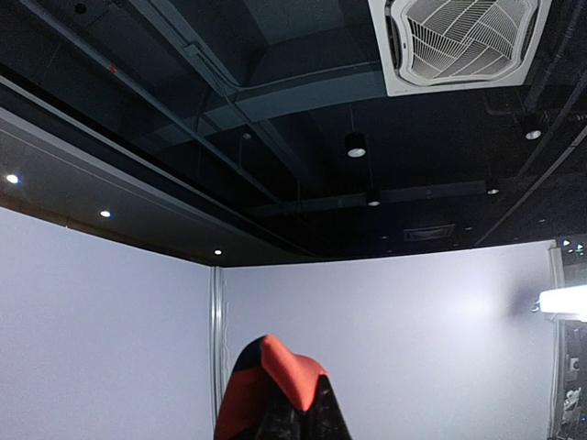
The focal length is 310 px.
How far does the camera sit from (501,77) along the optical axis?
134.5 centimetres

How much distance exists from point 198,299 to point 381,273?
0.546 m

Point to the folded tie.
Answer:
[286,390]

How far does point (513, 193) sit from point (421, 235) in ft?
5.090

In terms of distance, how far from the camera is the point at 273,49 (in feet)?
6.856

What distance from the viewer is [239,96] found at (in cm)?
209.9

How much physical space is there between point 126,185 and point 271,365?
3164 mm

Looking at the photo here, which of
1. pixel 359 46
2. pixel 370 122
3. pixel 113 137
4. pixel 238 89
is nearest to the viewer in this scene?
pixel 359 46

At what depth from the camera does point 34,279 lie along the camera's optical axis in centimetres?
42.0

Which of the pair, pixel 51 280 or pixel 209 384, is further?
pixel 209 384

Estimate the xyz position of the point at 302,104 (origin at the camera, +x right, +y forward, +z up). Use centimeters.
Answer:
(0.5, 211.2, 89.9)

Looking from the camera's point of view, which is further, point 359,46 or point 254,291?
point 359,46

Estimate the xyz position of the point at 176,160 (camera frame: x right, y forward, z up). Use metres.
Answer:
(-1.196, 2.748, 0.656)

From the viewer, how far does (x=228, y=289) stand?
3.196 ft

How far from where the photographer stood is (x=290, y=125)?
2.886 meters

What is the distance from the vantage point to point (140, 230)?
12.693 ft

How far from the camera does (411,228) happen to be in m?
4.415

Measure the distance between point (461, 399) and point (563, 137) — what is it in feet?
9.434
